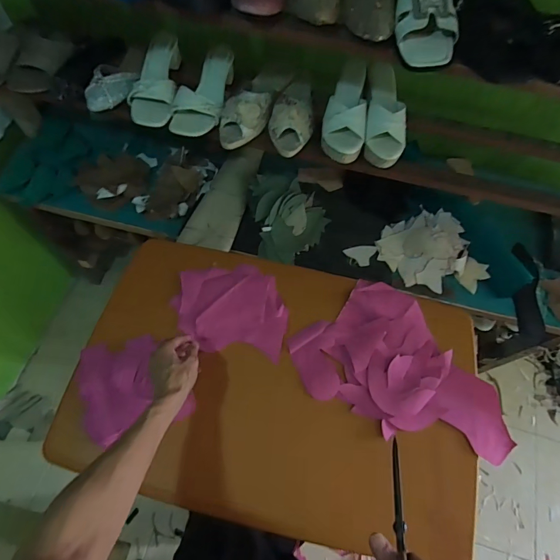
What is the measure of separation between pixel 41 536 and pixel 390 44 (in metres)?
0.720

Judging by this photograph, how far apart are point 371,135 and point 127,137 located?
2.212 feet

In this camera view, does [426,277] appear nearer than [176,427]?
No

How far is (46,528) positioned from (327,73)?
922 millimetres

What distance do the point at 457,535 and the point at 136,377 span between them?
603 millimetres

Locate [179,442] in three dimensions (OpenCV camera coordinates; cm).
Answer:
(-17.1, 27.9, 65.2)

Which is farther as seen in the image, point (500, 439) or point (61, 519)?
point (500, 439)

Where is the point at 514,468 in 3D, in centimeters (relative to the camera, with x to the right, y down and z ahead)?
(79.6, 63.8, 129.2)

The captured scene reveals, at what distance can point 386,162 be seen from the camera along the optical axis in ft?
2.428

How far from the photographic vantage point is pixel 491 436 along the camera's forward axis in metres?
0.689

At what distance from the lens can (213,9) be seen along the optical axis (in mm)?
561

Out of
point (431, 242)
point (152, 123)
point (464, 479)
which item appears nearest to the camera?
point (464, 479)

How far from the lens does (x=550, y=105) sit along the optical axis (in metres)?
0.920

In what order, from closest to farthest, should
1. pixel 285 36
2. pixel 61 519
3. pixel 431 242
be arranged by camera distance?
pixel 61 519 → pixel 285 36 → pixel 431 242

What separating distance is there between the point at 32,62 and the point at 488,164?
1153 millimetres

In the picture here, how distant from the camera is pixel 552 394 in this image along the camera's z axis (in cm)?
141.8

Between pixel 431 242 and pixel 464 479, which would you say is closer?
pixel 464 479

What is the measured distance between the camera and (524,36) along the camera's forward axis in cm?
57.0

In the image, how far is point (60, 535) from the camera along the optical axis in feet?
1.097

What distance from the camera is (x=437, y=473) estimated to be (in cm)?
66.5

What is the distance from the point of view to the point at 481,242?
1.038 meters

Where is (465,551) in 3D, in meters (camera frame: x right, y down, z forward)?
(0.297, 0.436, 0.611)

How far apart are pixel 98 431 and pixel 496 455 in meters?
0.691
